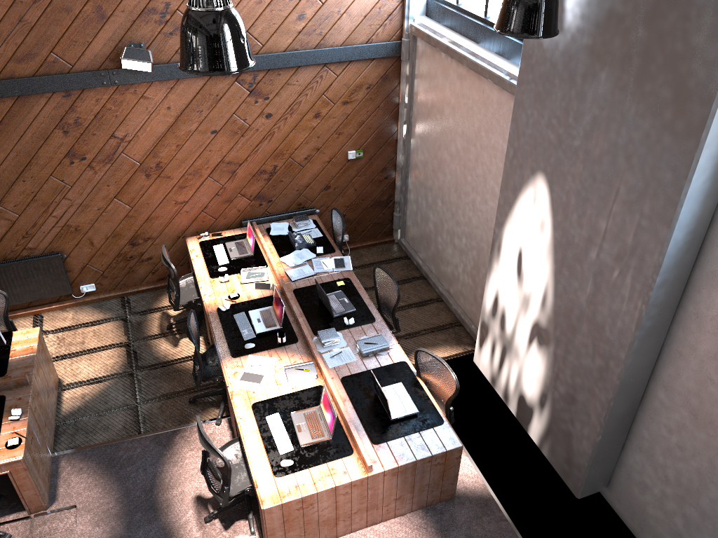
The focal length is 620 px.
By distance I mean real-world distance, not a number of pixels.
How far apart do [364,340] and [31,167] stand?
414 cm

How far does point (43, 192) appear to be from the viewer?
7044 mm

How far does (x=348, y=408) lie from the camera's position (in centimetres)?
558

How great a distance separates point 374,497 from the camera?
5.20 m

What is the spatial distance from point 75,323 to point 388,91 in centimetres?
484

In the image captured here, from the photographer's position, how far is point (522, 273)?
5.65 m

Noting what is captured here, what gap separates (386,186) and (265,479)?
15.8 ft

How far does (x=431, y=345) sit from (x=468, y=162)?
218 cm

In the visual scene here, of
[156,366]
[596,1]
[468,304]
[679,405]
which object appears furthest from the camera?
[468,304]

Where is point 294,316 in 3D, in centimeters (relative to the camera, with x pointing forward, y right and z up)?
(662, -69, -51)

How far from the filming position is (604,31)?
13.5 feet

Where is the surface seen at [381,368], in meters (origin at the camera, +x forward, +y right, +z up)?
(5.99, 0.22, -0.96)

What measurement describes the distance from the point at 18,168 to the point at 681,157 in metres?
6.46

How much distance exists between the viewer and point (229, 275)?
7220 mm

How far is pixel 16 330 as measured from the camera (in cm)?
679

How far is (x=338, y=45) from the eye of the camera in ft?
24.0

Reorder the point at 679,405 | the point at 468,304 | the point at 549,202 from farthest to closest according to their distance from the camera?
the point at 468,304 > the point at 549,202 > the point at 679,405

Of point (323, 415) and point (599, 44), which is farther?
point (323, 415)

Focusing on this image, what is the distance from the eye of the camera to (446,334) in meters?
7.53

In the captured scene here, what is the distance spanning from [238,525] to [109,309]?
12.0 feet

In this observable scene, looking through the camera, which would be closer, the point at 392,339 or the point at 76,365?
the point at 392,339

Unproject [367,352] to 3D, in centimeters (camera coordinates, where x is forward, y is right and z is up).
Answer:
(611, 9, -82)

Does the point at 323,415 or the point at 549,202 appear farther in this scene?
the point at 323,415
